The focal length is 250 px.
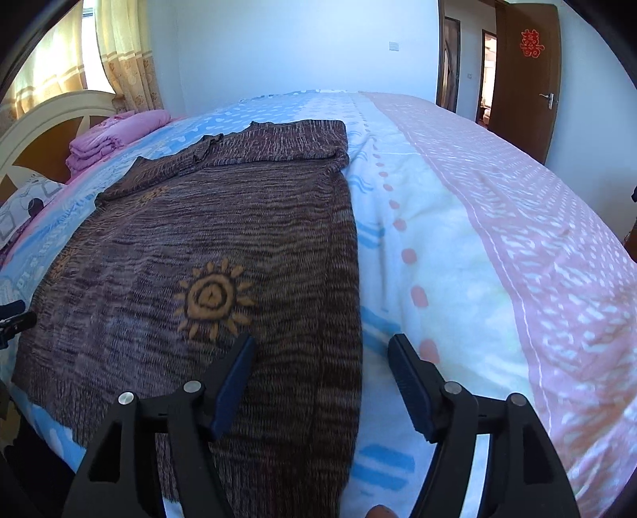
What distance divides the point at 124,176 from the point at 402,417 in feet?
1.857

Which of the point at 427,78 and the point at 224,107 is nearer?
the point at 224,107

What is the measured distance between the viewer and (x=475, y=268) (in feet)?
0.468

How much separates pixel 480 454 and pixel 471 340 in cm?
6.4

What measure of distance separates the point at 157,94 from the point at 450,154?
2178 mm

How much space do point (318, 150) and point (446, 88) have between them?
3.941 meters

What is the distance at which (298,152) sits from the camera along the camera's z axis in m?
0.270

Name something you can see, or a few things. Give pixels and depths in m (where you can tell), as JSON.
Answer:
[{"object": "brown knitted sweater", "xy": [223, 223], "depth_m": 0.186}, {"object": "brown door", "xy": [526, 76]}, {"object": "bedspread", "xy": [458, 223], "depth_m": 0.175}, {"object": "headboard", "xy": [44, 132]}]

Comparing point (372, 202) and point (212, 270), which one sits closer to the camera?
point (212, 270)

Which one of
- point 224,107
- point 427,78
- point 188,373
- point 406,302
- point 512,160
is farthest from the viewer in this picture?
point 427,78

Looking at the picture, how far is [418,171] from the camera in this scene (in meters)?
0.249

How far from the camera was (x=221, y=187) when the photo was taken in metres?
0.235

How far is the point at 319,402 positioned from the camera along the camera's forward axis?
102 millimetres

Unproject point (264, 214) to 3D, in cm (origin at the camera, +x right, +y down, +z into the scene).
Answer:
(-4.6, -4.9, 19.1)

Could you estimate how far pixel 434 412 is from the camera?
2.51 inches

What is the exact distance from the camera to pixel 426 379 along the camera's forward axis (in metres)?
0.077

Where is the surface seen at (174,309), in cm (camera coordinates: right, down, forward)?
(-9.2, 2.1, 13.3)

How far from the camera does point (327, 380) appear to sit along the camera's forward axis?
10.7 cm
